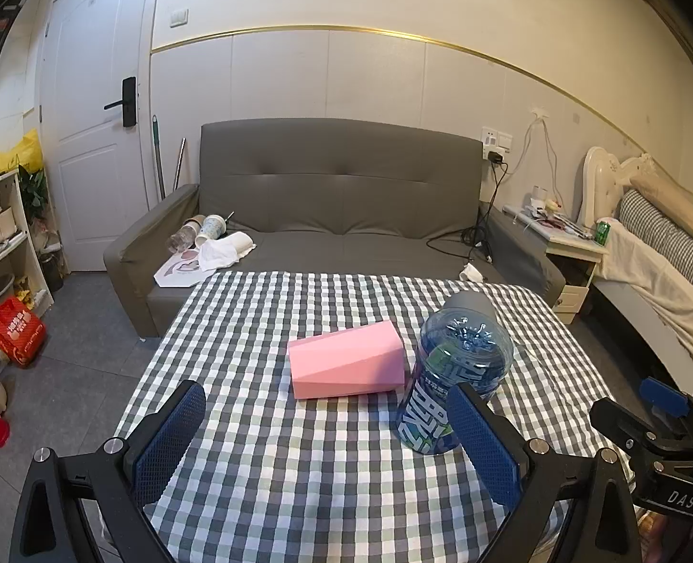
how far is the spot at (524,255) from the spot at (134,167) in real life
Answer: My estimate is 1684 mm.
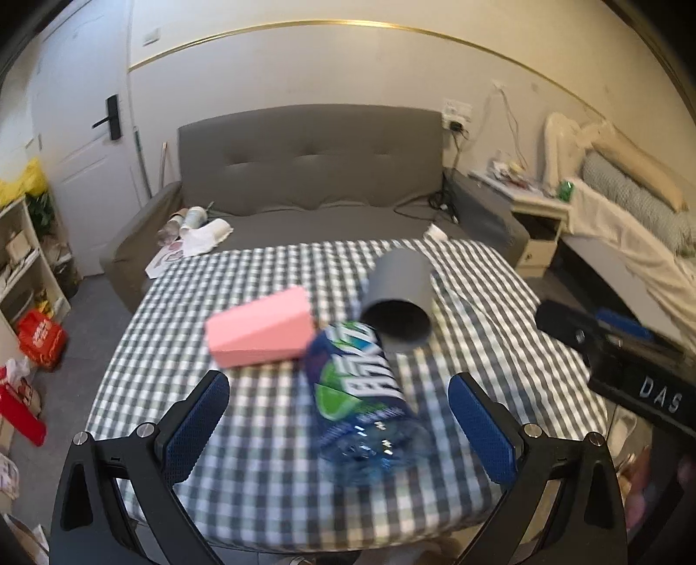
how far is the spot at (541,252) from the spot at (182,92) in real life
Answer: My estimate is 1911 mm.
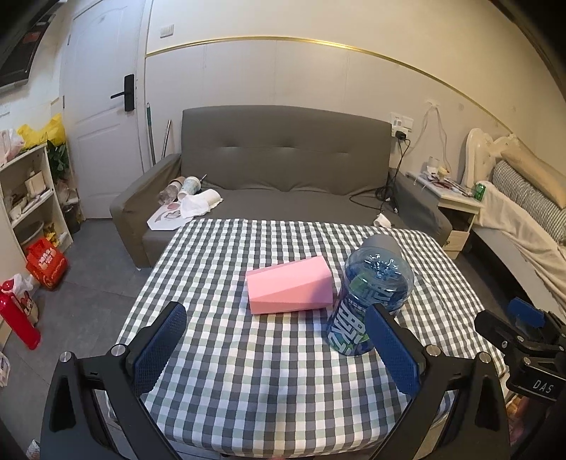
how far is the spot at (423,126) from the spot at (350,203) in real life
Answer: My estimate is 793 mm.
